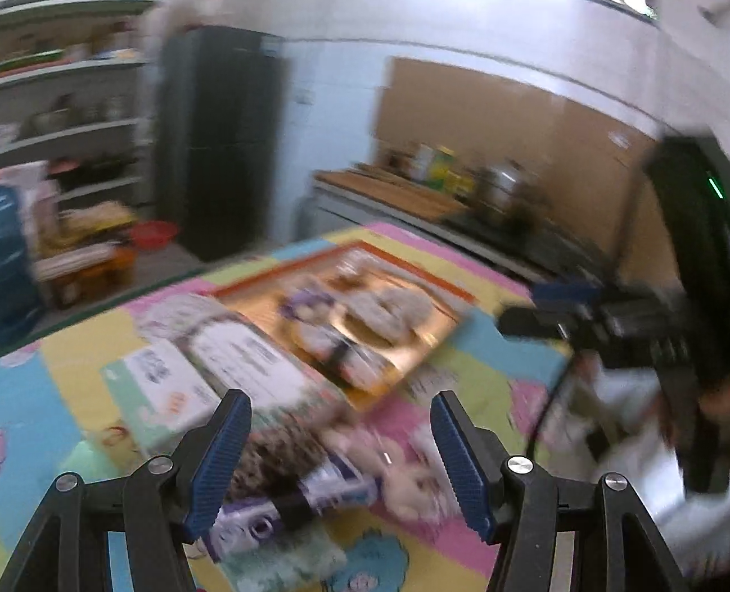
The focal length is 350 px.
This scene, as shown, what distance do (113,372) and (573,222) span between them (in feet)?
5.428

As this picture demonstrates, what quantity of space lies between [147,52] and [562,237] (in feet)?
7.276

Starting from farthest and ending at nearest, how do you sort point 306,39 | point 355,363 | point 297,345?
point 306,39, point 297,345, point 355,363

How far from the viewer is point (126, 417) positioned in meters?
0.182

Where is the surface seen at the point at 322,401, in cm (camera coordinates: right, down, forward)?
(-3.1, 7.9, 25.2)

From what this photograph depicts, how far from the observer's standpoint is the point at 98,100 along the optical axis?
1348mm

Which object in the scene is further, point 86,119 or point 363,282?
point 86,119

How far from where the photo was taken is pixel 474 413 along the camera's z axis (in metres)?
0.346

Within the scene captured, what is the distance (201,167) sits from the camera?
1747 millimetres

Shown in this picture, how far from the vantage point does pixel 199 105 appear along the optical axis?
1.533m

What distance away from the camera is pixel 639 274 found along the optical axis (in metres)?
1.198

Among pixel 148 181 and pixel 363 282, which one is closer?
pixel 363 282

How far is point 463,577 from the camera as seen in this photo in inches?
7.51

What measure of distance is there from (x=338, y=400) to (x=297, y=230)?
173.4 cm

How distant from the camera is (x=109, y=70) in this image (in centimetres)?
129.2

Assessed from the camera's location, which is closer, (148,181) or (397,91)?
(397,91)

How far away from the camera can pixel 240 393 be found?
0.108 meters

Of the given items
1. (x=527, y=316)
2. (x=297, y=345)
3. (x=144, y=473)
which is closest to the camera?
(x=144, y=473)

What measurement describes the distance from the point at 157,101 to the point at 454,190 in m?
1.875

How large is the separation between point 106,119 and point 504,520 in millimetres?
2319

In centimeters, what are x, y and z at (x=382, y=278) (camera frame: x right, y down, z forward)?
(2.8, -2.7, 55.0)

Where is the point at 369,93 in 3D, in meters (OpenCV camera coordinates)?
(0.038, -1.134, 1.710)

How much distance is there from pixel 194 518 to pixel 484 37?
187.8cm
